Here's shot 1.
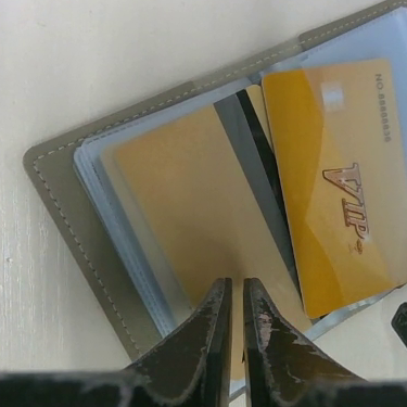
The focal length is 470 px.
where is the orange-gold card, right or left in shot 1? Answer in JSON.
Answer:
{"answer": "right"}
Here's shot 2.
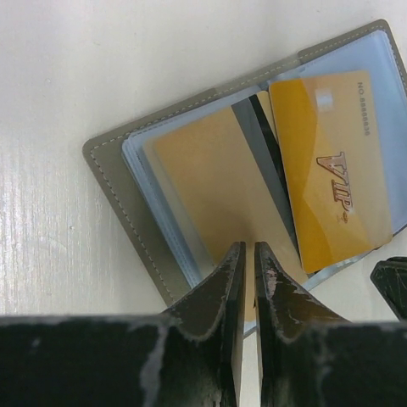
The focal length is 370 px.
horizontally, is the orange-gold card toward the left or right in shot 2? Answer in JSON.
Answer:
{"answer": "right"}
